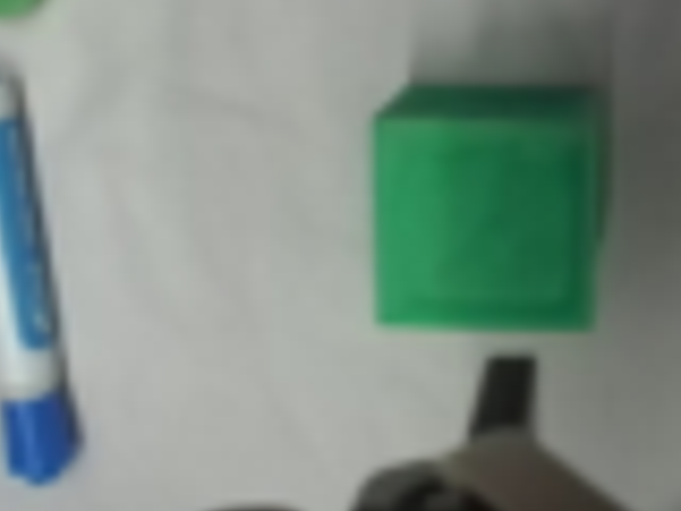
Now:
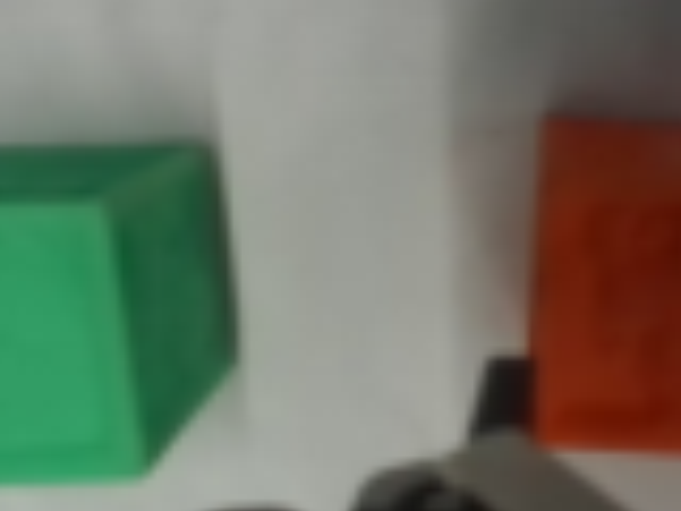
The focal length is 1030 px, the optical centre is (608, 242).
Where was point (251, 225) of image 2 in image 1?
[624, 153]
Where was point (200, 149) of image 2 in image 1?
[597, 91]
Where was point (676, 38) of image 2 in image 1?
out of view
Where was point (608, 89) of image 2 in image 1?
out of view
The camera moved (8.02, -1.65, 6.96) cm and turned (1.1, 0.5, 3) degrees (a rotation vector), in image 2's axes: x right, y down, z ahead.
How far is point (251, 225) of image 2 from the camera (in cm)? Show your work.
Match in image 1: (624, 153)
Lens distortion: small
Corrected for the turn = (624, 153) rotated by (-1.1, -0.5, -3) degrees = (611, 172)
Shift in x = 611 - 251 = 360 px
Pixels from centre = 611 - 608 = 3 px
Depth = (focal length × move right - pixels from centre × move ahead) / shift = (1030 × 8.02 - 3 × 6.96) / 360 = (8260.6 - 20.88) / 360 = 8239.72 / 360 = 22.9 cm
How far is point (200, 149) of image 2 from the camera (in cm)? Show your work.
Match in image 1: (597, 91)
Lens distortion: small
Corrected for the turn = (597, 91) rotated by (-1.1, -0.5, -3) degrees = (581, 112)
Shift in x = 581 - 200 = 381 px
Pixels from centre = 581 - 608 = -27 px
Depth = (focal length × move right - pixels from centre × move ahead) / shift = (1030 × 8.02 - (-27) × 6.96) / 381 = (8260.6 - (-187.92)) / 381 = 8448.52 / 381 = 22.2 cm
